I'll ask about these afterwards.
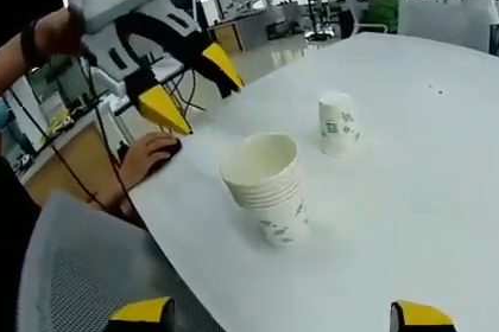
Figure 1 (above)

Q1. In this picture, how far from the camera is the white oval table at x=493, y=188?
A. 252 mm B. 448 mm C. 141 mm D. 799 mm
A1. A. 252 mm

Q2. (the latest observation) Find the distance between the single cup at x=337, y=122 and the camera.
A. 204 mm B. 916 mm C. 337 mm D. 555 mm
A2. C. 337 mm

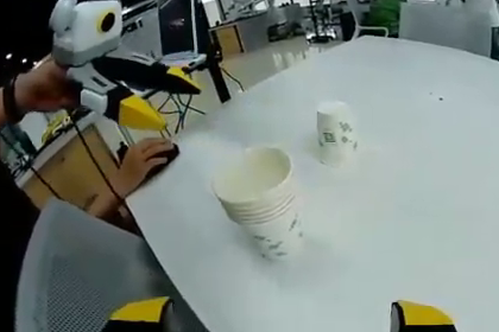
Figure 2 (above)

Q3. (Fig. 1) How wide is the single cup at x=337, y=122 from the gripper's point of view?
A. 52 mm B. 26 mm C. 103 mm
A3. A. 52 mm

